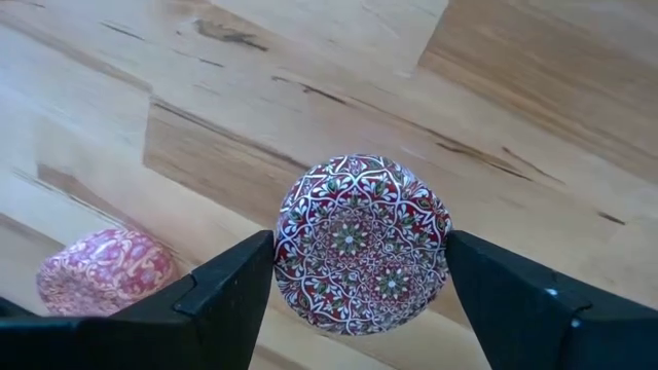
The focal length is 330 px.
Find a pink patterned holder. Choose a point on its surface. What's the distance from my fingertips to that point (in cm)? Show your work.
Where the fingertips would meet: at (368, 243), depth ≈ 10.9 cm
Pink patterned holder: at (363, 242), depth ≈ 10.4 cm
Ahead = object depth − fingertip depth = 10.4 − 10.9 = -0.5 cm
Right of the fingertips ≈ -0.2 cm
Down from the fingertips ≈ -0.1 cm
Total distance = √(ahead² + right² + down²) = √((-0.5)² + (-0.2)² + (-0.1)²) = 0.5 cm
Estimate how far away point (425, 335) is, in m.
0.173
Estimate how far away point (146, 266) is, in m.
0.162
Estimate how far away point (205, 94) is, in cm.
13.9
